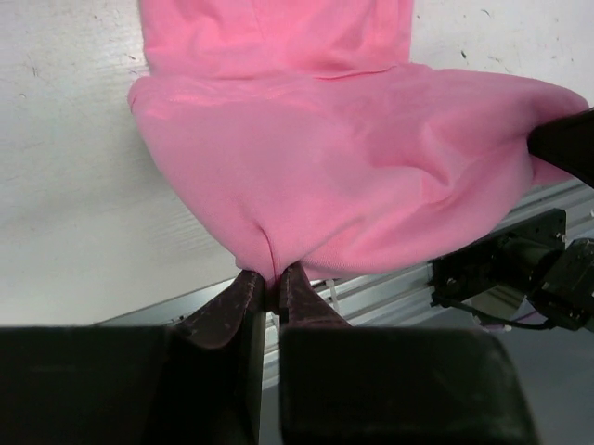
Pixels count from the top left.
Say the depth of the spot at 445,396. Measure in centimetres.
3.1 centimetres
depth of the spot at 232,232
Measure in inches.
5.9 inches
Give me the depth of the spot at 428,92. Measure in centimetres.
23.3 centimetres
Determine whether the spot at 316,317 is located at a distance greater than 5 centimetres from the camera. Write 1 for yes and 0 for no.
1
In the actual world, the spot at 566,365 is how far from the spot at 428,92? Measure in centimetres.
52.3 centimetres
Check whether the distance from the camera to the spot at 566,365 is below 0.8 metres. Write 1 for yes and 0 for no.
1
